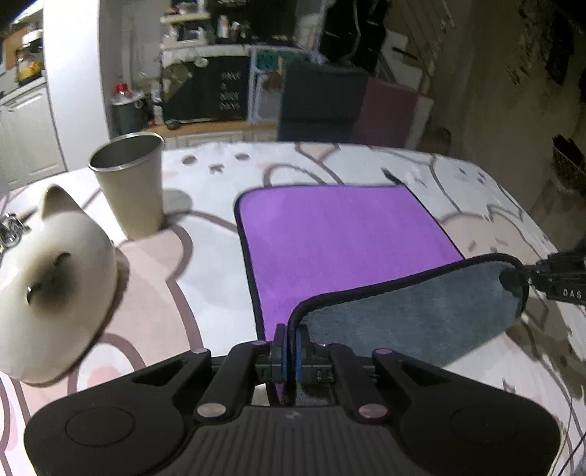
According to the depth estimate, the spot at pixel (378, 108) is 164.6 cm from the camera.
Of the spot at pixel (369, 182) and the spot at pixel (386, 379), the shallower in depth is the spot at pixel (386, 379).
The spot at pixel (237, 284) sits 26.0 cm from the camera.
